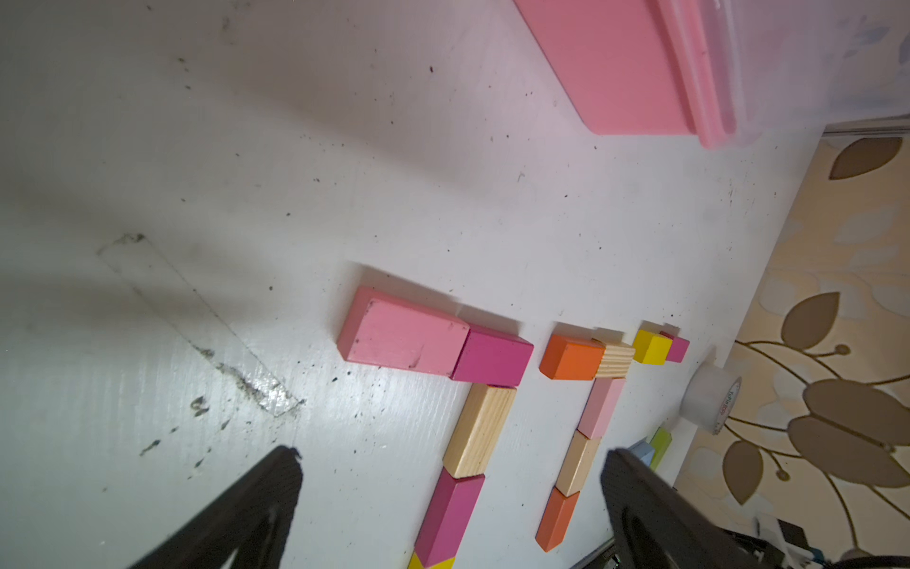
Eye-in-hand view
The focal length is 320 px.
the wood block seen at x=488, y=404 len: 6.0 centimeters
